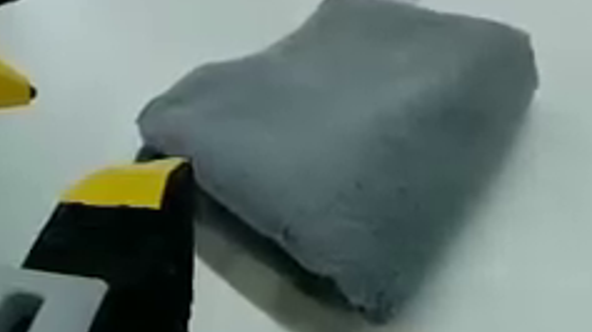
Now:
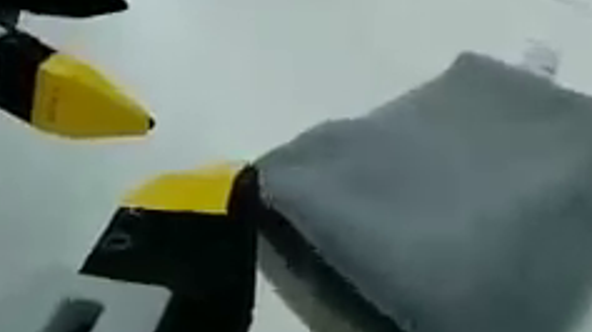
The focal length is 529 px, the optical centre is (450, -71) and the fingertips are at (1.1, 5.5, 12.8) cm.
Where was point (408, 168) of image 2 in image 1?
[282, 97]
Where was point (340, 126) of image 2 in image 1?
[219, 67]
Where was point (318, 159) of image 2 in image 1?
[196, 100]
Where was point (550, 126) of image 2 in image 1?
[418, 45]
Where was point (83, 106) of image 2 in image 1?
out of view
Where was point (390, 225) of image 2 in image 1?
[265, 150]
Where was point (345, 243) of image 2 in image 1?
[221, 170]
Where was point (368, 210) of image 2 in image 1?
[243, 139]
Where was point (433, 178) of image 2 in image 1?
[306, 103]
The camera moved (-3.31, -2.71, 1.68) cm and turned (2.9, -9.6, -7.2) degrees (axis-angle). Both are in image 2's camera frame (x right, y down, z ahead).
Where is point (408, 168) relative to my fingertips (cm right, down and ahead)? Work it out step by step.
In image 1: (282, 97)
Lens distortion: too large to triangulate
Depth by eye: about 23.8 cm
Right of the camera: about -2.0 cm
Down from the camera: about 11.7 cm
From the fingertips = (right, down, depth) - fingertips = (-2.0, 11.7, 23.8) - (1.1, 5.5, 12.8) = (-3.1, 6.2, 11.0) cm
Between the fingers? no
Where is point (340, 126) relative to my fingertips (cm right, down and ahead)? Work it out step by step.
In image 1: (219, 67)
Lens distortion: large, but it mostly cancels out here
Without the rotation = (219, 67) rotated by (-2.9, 9.6, 7.2) degrees = (300, 64)
Parallax in y = 64 - 126 = -62 px
Pixels from centre = 64 - (-71) = 135 px
Depth = (focal length * move down - pixels from centre * move ahead) / parallax = (529 * (-2.71) - 135 * 1.68) / (-62) = (-1433.59 - 226.8) / (-62) = -1660.39 / (-62) = 26.8 cm
Right of the camera: about -5.9 cm
Down from the camera: about 10.7 cm
From the fingertips = (right, down, depth) - fingertips = (-5.9, 10.7, 26.8) - (1.1, 5.5, 12.8) = (-7.0, 5.2, 14.0) cm
Between the fingers? no
